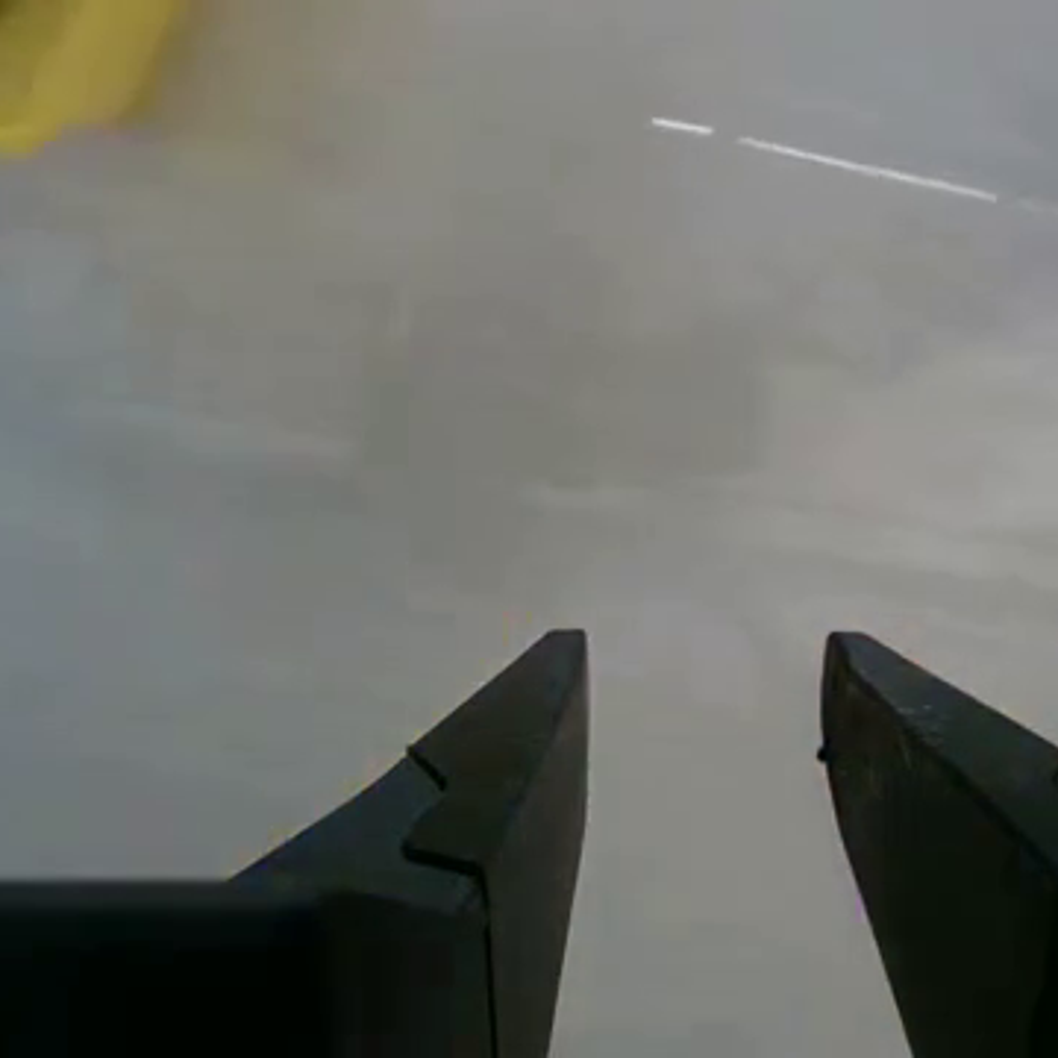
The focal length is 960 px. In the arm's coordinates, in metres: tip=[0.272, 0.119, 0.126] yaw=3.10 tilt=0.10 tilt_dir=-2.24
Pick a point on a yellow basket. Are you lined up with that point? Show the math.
Yellow basket: at (51, 74)
Spot straight below the gripper: (648, 456)
Gap right in the image: about -0.103 m
Gap up in the image: about 0.076 m
Image right, in the arm's axes = (cos(yaw), sin(yaw)) = (cos(3.10), sin(3.10)) = (-0.999, 0.042)
Image up, in the arm's axes = (-sin(yaw), cos(yaw)) = (-0.042, -0.999)
Move = gap right * image right + gap up * image up = -0.103 * (-0.999, 0.042) + 0.076 * (-0.042, -0.999) = (0.100, -0.080) m
Target = tip + move = (0.272, 0.119) + (0.100, -0.080) = (0.372, 0.039) m
Length of the move = sqrt(0.100^2 + (-0.080)^2) = 0.128 m
Lined up (within 0.02 m)? 0.128 >= 0.02, so no
